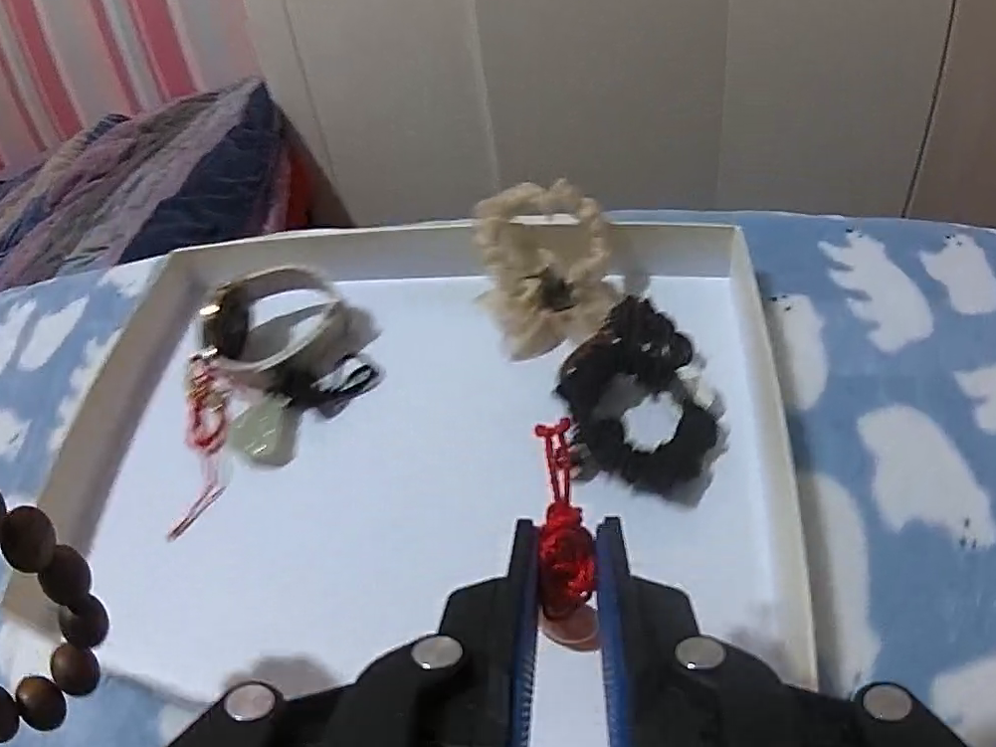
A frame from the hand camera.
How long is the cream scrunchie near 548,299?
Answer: About 3.2 inches
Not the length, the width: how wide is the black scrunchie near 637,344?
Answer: About 2.8 inches
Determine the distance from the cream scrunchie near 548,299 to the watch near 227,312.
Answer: About 6.4 inches
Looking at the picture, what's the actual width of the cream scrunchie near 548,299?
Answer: About 2.2 inches
